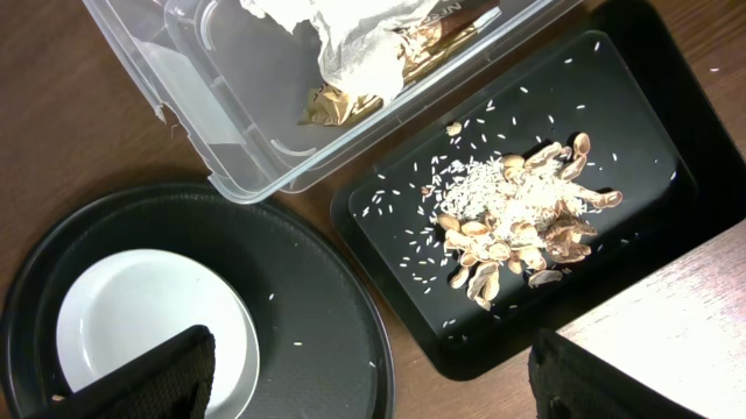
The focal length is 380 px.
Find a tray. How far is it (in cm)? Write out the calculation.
Location: (625, 75)
Opposite edges: (379, 288), (702, 94)
Size in pixels = sqrt((702 - 379)^2 + (288 - 94)^2) = 377 px
Actual size ≈ 28.3 cm
Distance from the camera = focal length * actual size / size in pixels = 380 * 28.3 / 377 = 28.5 cm
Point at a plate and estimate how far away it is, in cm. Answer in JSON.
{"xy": [146, 292], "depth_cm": 34.3}
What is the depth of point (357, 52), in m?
0.277
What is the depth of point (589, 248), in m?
0.300
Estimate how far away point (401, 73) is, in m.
0.285
